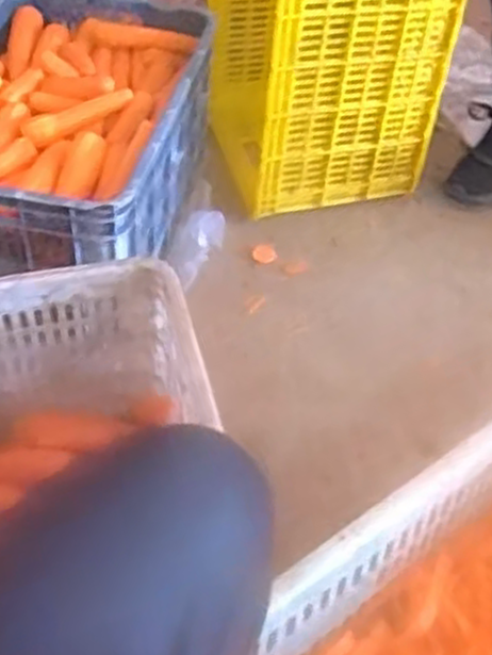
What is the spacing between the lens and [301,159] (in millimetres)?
1332

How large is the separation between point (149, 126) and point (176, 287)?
33.5cm

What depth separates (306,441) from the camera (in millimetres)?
1179

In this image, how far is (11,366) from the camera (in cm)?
99.0

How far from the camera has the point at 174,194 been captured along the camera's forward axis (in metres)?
1.310

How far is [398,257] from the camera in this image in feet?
4.577

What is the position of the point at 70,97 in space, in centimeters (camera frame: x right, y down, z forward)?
(-26.2, -34.5, 123.7)

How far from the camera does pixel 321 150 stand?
1.333 m

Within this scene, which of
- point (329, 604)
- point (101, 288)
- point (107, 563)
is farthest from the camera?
point (101, 288)

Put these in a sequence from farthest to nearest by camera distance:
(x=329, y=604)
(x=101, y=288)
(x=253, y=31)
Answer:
(x=253, y=31), (x=101, y=288), (x=329, y=604)

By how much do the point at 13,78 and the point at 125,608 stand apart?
101.2 cm

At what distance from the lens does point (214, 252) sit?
131.7 centimetres

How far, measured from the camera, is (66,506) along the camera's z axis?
0.505m

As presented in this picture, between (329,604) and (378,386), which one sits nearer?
(329,604)

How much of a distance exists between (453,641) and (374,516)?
0.155 meters

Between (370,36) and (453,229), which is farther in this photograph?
(453,229)

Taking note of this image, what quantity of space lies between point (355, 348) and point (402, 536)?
56.1cm

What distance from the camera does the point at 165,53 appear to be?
1326mm

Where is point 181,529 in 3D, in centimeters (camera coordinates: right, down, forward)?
(-3.6, 11.3, 49.7)

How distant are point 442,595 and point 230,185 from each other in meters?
1.023

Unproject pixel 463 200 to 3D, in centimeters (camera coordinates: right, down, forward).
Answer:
(38.2, -22.3, 144.0)

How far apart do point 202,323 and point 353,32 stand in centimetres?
48.1

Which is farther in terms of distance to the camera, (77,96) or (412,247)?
(412,247)
